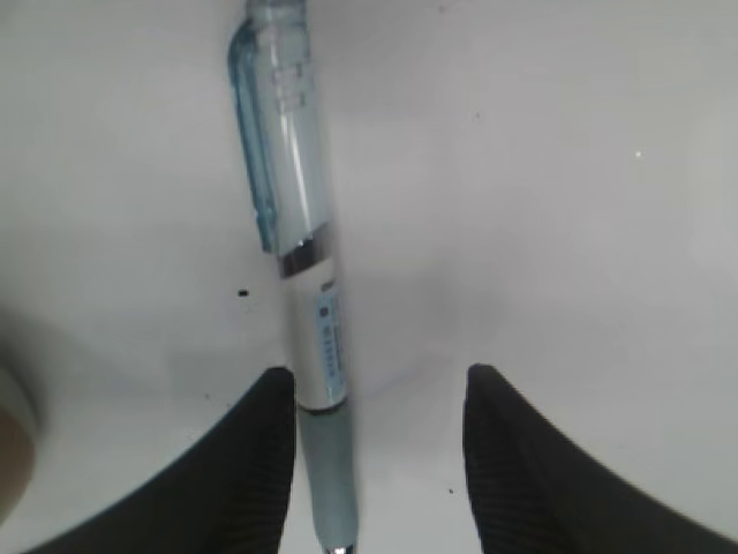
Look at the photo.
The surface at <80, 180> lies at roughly 0.118 meters from the camera.
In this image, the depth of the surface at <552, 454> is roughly 0.083 meters.
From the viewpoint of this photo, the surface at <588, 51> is 0.111 meters away.
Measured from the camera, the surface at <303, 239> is 0.113 meters away.
